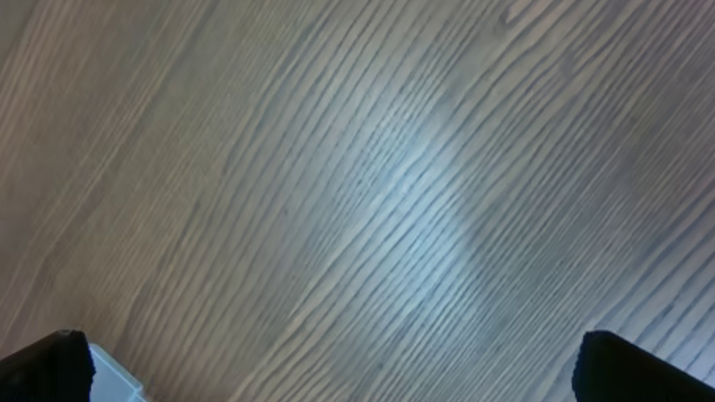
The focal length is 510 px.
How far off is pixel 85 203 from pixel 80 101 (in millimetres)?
93

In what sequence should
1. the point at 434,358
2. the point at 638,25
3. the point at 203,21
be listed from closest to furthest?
the point at 638,25
the point at 434,358
the point at 203,21

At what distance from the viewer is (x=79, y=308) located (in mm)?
454

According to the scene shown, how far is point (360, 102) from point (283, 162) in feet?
0.25

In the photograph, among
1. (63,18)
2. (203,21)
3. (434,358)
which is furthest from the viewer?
(63,18)

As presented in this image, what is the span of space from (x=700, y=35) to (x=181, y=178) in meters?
0.38

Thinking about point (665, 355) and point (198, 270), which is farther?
point (198, 270)

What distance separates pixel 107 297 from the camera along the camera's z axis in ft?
1.46

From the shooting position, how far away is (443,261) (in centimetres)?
36.7

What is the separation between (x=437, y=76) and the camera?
360 millimetres

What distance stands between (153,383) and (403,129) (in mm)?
303

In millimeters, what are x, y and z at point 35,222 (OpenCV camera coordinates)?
(-304, 20, 463)

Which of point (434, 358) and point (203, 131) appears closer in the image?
point (434, 358)

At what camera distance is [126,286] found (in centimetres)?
43.9

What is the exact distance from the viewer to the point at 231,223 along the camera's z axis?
40.9cm

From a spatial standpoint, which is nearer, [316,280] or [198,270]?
[316,280]

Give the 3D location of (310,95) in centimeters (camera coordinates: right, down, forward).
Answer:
(-3.6, -8.1, 38.5)

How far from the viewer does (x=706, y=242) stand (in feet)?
1.06

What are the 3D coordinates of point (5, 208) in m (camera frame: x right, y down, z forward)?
(-0.342, 0.007, 0.472)

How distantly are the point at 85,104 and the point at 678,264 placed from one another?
18.69 inches

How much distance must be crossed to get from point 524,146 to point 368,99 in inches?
4.46

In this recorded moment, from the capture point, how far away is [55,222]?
1.497ft

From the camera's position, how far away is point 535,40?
342 millimetres
